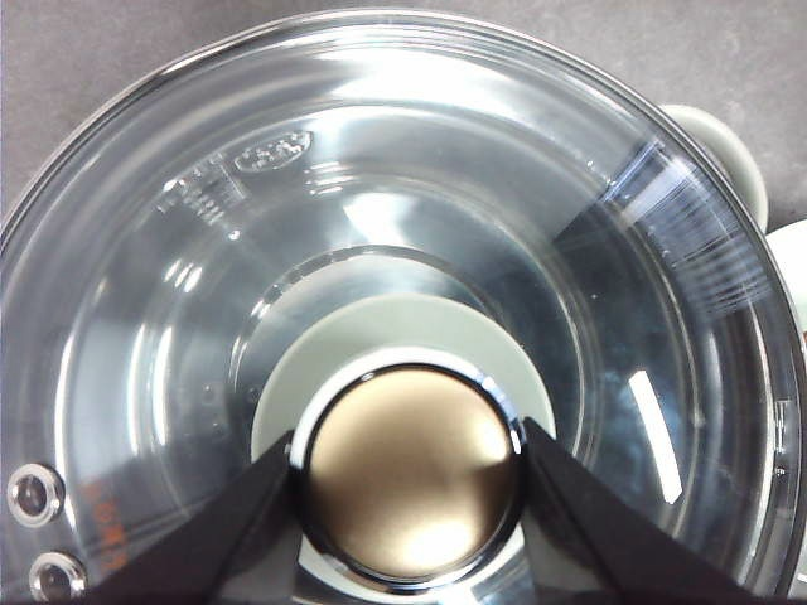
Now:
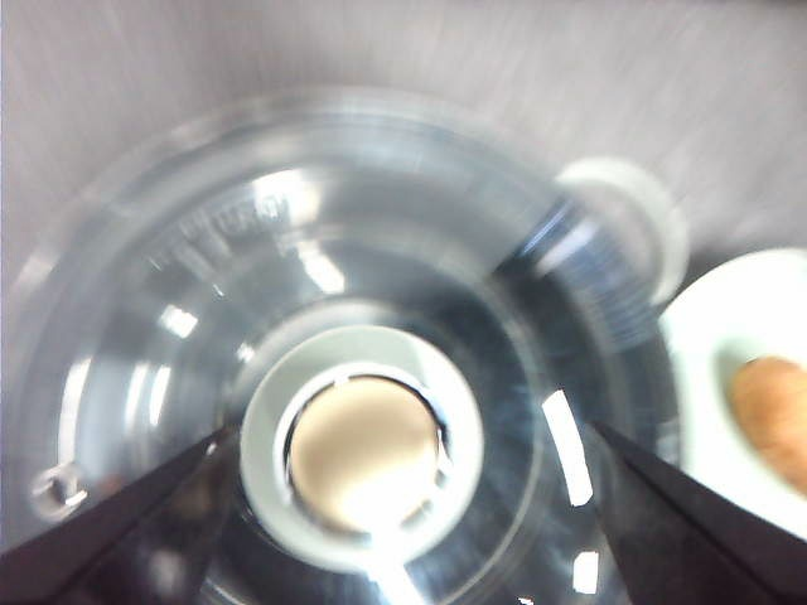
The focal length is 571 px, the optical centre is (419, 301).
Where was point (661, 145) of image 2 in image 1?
[725, 84]
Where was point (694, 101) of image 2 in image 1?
[764, 35]
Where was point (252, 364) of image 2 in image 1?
[265, 322]
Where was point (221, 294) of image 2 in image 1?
[232, 239]
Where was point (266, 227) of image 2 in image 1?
[289, 164]
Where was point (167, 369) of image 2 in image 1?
[170, 328]
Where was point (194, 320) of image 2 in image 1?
[201, 270]
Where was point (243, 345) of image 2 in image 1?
[258, 298]
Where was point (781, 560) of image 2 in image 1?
on the gripper
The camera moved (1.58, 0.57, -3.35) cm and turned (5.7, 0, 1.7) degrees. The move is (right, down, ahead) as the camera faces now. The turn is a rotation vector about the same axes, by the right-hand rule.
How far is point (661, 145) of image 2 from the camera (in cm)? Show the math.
In image 1: (725, 84)
Lens distortion: small
With the camera's turn undone = (725, 84) rotated by (-5.7, 0, -1.7) degrees = (710, 138)
Disparity in x = 710 − 661 = 49 px
Pixels from centre = 710 − 419 = 291 px
Depth = (focal length × move right − pixels from centre × move ahead) / disparity = (571 × 1.58 − 291 × (-3.35)) / 49 = (902.18 − (-974.85)) / 49 = 1877.03 / 49 = 38.3 cm
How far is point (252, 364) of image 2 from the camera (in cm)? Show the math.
In image 1: (265, 322)
Lens distortion: small
With the camera's turn undone = (265, 322) rotated by (-5.7, 0, -1.7) degrees = (265, 384)
Disparity in y = 384 − 364 = 20 px
Pixels from centre = 384 − 301 = 83 px
Depth = (focal length × move down − pixels from centre × move ahead) / disparity = (571 × 0.57 − 83 × (-3.35)) / 20 = (325.47 − (-278.05)) / 20 = 603.52 / 20 = 30.2 cm
